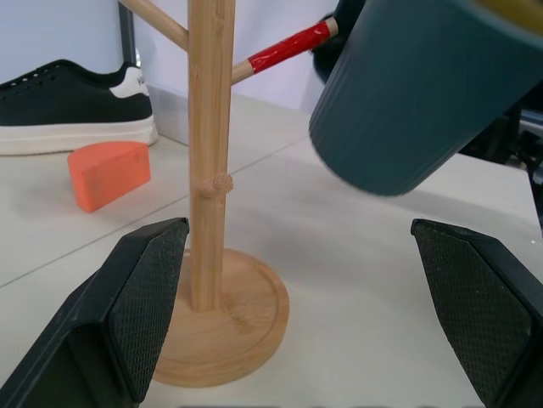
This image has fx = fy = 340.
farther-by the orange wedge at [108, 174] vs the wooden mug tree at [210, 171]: 173 millimeters
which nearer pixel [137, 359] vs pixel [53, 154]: Pixel [137, 359]
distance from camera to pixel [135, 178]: 395 millimeters
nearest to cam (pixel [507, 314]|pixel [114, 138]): Pixel [507, 314]
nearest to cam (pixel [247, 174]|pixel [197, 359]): Pixel [197, 359]
